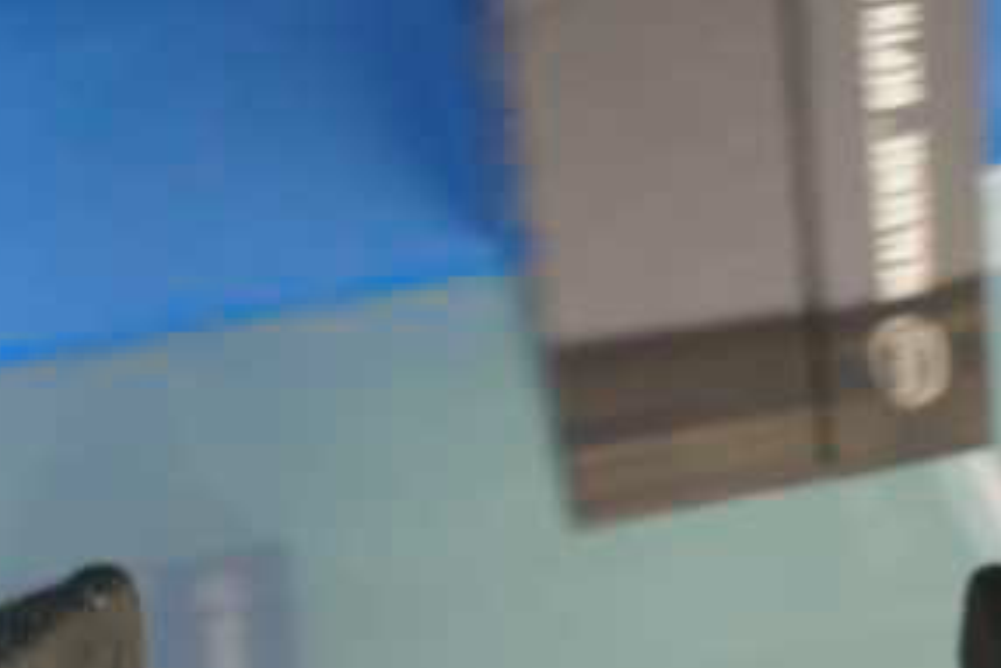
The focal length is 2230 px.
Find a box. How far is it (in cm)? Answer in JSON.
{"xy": [733, 68], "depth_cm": 24.0}
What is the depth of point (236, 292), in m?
0.341
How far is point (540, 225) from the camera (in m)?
0.246
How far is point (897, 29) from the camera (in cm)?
24.1
